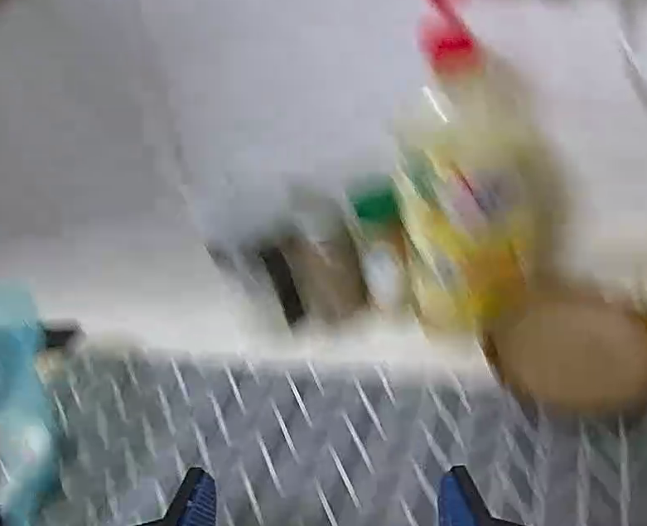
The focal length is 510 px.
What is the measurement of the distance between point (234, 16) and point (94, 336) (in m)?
0.368

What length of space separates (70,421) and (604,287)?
492 millimetres

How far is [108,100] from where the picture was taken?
0.461 m

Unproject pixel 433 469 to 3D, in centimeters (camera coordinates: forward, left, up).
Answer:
(29.9, -7.1, -13.0)

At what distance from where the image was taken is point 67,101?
1.552 ft

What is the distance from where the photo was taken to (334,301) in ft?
1.372

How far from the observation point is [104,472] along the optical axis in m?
0.349

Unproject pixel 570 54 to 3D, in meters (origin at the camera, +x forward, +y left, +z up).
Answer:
(0.332, -0.184, 0.167)

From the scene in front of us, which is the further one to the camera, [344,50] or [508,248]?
[344,50]

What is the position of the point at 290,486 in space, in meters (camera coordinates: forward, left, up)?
(0.310, 0.022, -0.146)

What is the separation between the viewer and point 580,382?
32.3cm

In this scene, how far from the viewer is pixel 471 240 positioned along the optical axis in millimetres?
336

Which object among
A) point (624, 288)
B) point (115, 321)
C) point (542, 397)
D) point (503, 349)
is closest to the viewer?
point (542, 397)

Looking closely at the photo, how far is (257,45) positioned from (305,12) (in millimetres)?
51

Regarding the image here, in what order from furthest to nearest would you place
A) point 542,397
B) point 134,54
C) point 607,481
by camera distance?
point 134,54, point 542,397, point 607,481

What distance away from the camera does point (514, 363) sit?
0.337 m

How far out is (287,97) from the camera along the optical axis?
0.419 m

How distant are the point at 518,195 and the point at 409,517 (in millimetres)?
221

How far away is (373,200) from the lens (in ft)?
1.297

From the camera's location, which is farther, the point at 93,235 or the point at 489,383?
the point at 93,235

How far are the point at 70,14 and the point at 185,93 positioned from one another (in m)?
0.156

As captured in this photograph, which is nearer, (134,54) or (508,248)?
(508,248)

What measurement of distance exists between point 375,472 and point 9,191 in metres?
0.564
